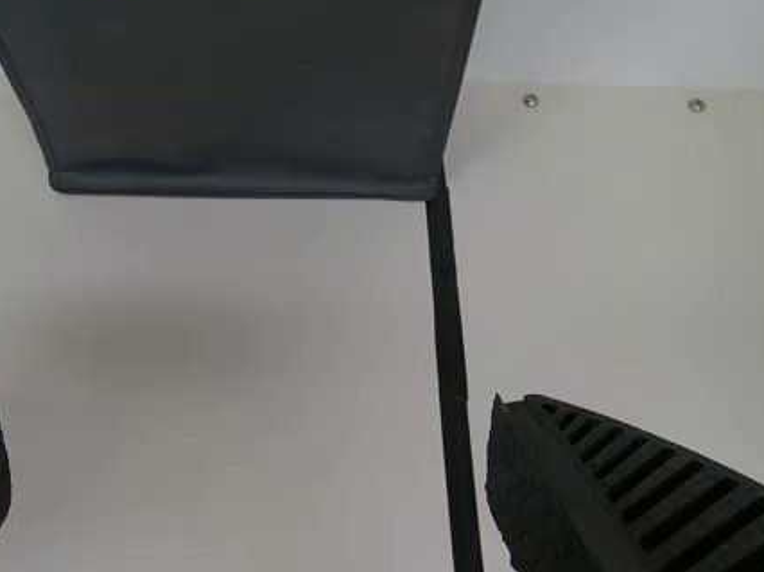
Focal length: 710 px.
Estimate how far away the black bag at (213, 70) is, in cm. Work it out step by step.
Real span: about 28.7 cm
Edge pixels: (6, 70), (463, 70)
Span in pixels = 463 - 6 = 457 px
Depth = focal length * real span / span in pixels = 710 * 28.7 / 457 = 44.6 cm
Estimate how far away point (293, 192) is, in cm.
53.1
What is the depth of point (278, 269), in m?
0.510
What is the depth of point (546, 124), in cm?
57.3
